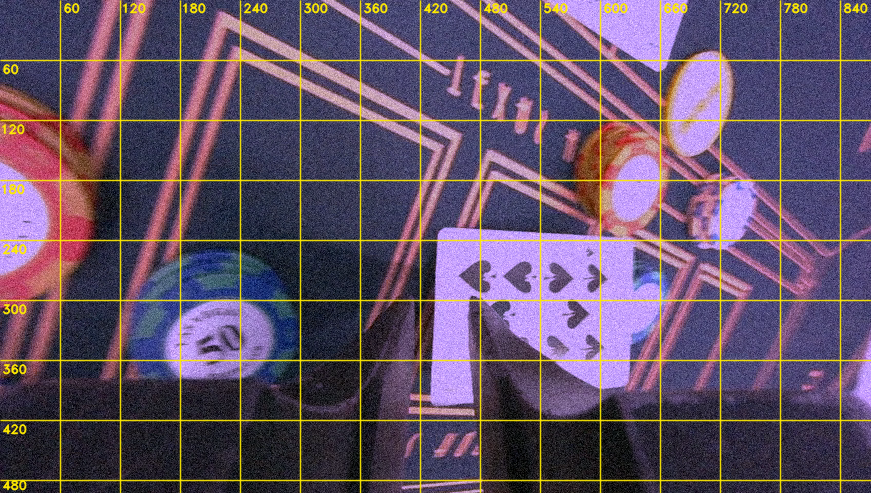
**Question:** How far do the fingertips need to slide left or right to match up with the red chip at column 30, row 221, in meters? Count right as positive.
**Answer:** -0.080

